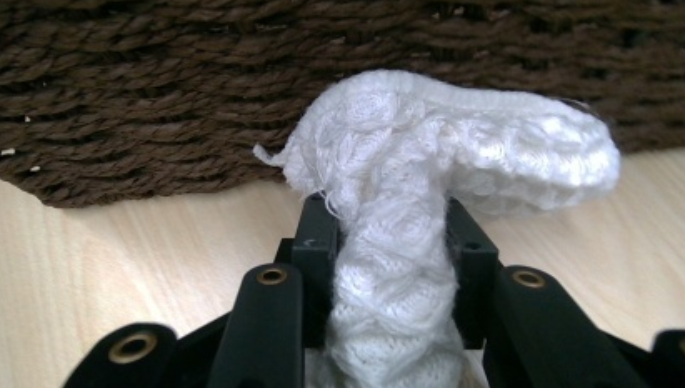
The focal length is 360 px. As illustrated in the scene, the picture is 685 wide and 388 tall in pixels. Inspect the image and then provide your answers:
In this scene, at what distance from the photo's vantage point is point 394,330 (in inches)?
2.54

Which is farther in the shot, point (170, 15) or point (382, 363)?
point (170, 15)

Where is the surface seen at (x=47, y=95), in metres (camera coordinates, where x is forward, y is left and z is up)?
(0.097, 0.079, 0.027)

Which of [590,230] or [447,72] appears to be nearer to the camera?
[447,72]

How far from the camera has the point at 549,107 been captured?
3.74 inches

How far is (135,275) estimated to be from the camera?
0.443 ft

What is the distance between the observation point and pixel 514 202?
9.6cm

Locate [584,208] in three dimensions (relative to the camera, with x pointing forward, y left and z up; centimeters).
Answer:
(15.0, -10.1, -0.6)

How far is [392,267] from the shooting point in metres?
0.068

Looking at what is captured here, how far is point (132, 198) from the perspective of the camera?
0.144 meters

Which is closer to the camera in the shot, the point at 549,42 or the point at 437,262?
the point at 437,262

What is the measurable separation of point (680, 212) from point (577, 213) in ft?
0.146

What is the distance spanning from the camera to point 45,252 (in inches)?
5.41

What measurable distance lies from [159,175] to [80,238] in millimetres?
44

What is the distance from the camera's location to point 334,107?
0.087m

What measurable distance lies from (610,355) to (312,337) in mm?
50

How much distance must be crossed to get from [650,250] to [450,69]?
124mm
